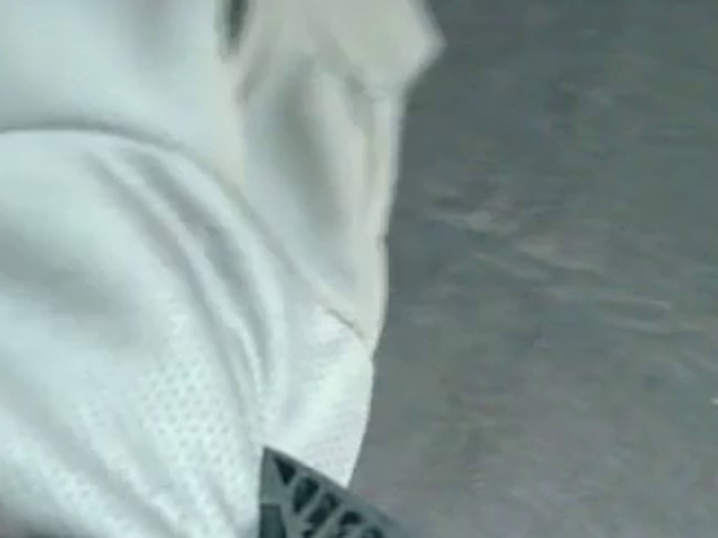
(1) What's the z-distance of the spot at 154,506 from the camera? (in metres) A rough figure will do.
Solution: 0.12 metres
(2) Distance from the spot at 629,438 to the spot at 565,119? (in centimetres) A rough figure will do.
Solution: 9 centimetres
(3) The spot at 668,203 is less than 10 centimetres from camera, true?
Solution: No
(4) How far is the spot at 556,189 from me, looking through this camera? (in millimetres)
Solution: 279 millimetres
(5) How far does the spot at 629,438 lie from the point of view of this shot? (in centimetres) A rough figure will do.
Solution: 29 centimetres
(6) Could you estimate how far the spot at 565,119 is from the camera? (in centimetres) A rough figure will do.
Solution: 28 centimetres
